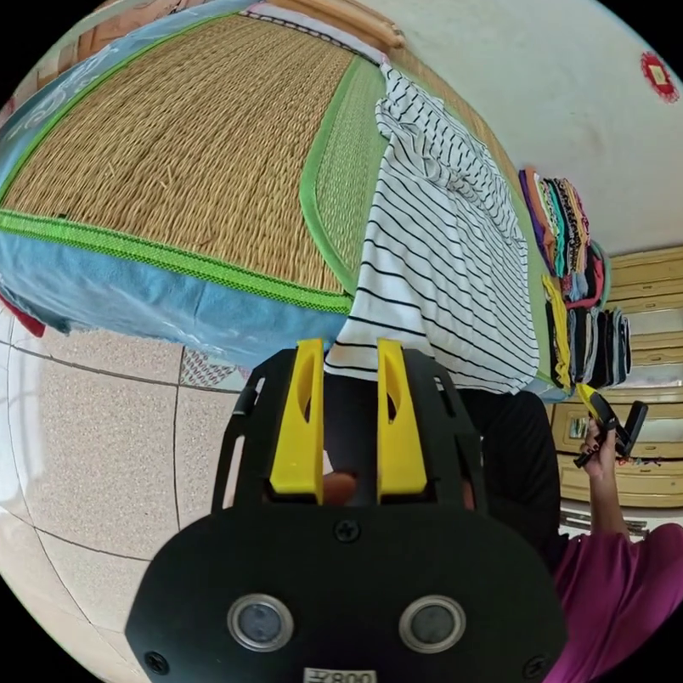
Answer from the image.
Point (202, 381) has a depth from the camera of 68 cm.
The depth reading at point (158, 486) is 54 cm.
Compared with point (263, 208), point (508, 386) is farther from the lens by 30 cm.
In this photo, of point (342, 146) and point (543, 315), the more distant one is point (543, 315).
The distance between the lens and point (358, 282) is 21 cm.
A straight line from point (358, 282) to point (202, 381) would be 68 cm long.
